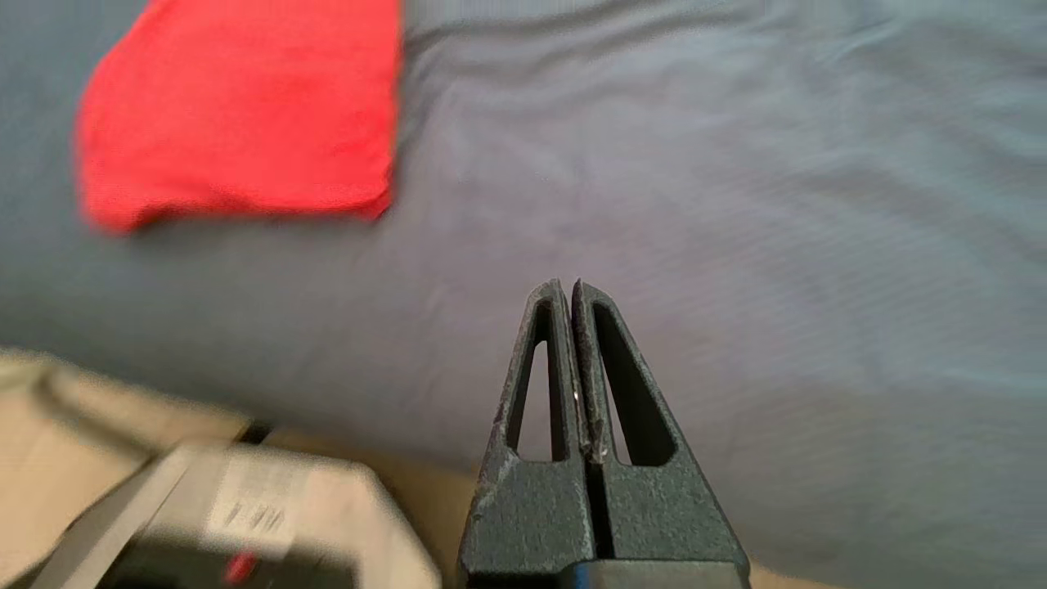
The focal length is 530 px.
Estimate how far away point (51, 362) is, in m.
0.41
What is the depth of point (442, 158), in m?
0.39
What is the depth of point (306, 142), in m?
0.37
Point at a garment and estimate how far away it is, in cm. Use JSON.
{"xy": [246, 105], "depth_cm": 36.9}
